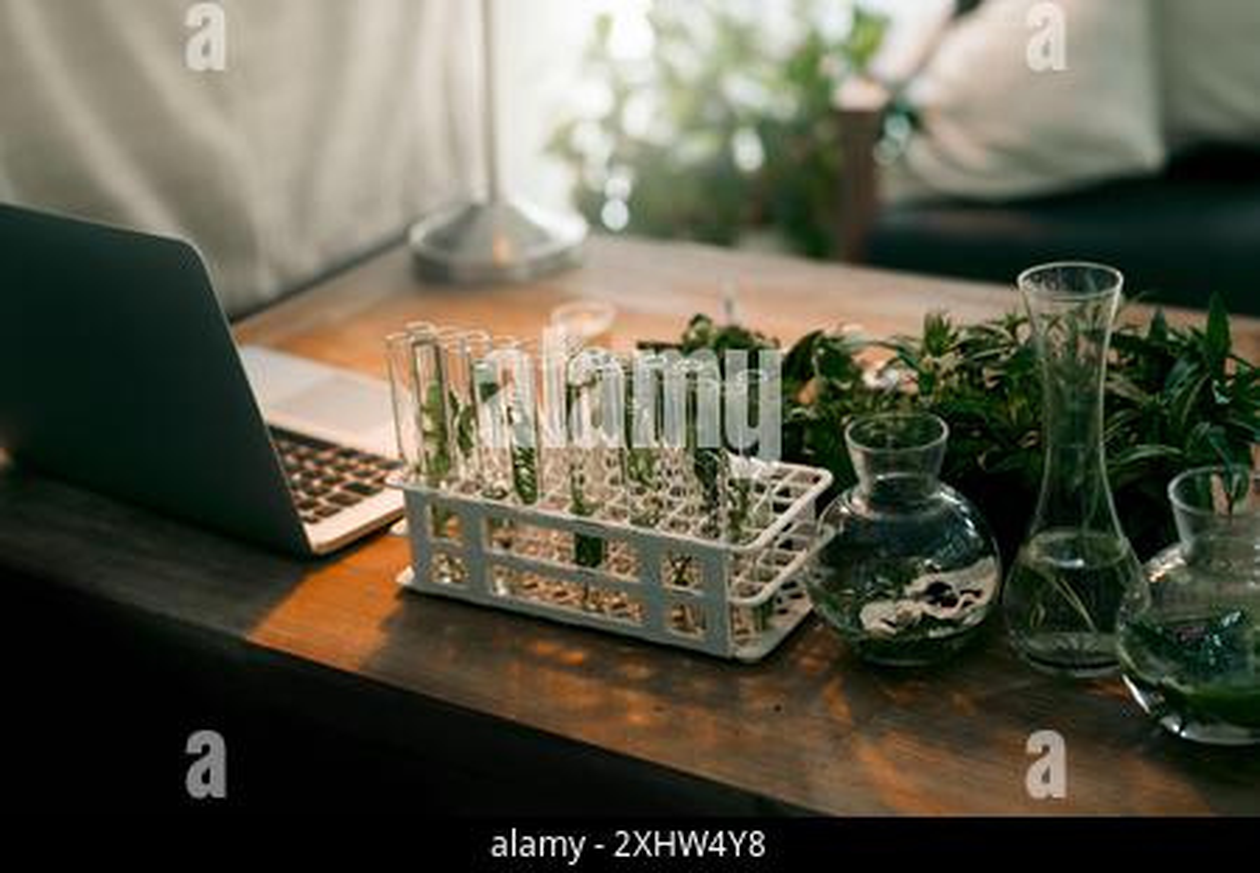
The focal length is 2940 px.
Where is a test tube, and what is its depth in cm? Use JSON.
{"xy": [586, 451], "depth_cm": 164.6}
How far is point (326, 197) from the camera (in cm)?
234.9
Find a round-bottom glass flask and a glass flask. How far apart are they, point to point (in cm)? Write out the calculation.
Round-bottom glass flask: pixel (903, 549), depth ≈ 156.7 cm
Glass flask: pixel (1073, 485), depth ≈ 156.4 cm
Difference in the image plane ≈ 9.7 cm
Depth difference = 156.7 - 156.4 = 0.3 cm
Total distance = √(difference in the image plane² + depth difference²) = √(9.7² + 0.3²) = 9.7 cm
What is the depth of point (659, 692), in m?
1.590
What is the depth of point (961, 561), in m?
1.574
